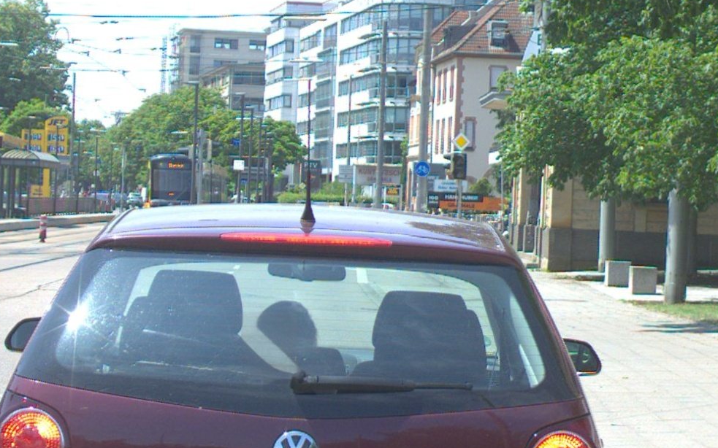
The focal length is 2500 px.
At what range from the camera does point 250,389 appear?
6974 mm

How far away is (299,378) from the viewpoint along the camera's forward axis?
760 cm

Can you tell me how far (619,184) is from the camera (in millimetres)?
51858

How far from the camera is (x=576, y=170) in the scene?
196 ft

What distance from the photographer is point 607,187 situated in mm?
59833

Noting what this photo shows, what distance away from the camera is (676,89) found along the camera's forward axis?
4220 centimetres

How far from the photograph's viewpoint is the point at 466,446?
5783 mm

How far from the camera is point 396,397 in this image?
677cm

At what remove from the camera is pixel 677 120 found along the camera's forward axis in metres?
41.1
